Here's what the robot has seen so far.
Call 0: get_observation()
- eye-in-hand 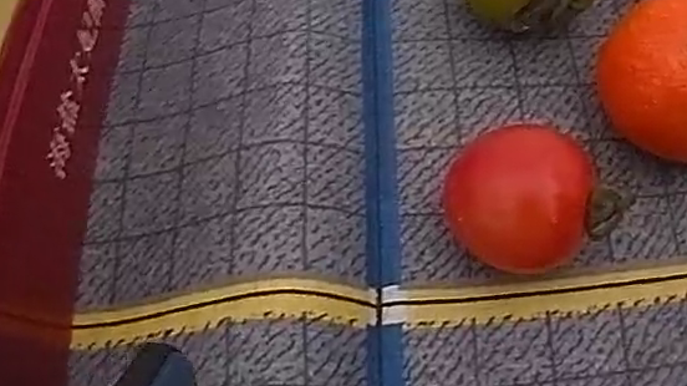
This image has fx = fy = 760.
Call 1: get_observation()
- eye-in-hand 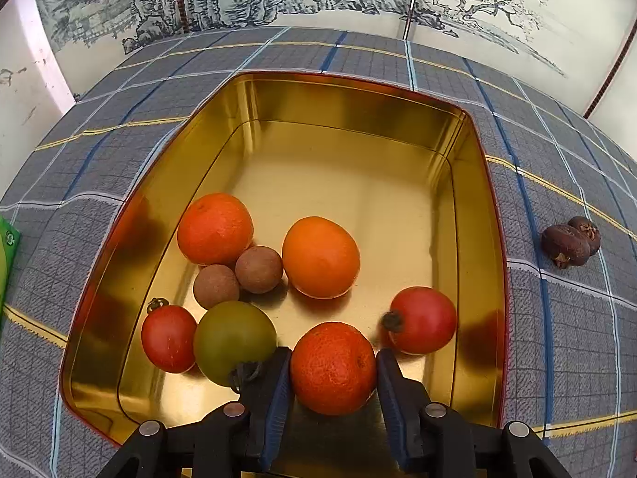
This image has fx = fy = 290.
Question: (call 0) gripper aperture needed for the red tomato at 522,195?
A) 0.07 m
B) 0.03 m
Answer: B) 0.03 m

